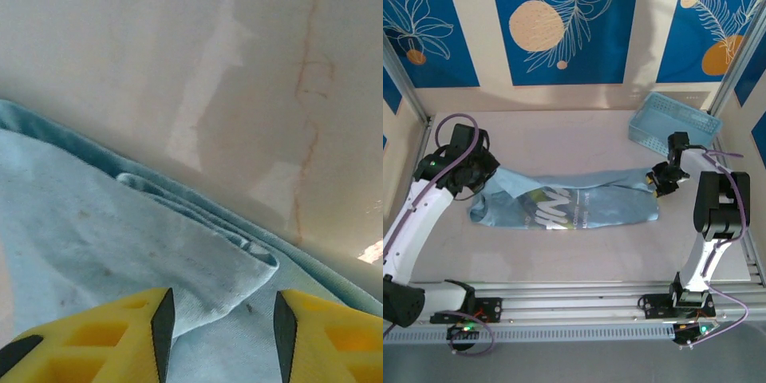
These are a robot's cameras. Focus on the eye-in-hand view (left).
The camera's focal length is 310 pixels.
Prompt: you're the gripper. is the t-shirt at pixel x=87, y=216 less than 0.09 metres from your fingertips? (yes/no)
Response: Yes

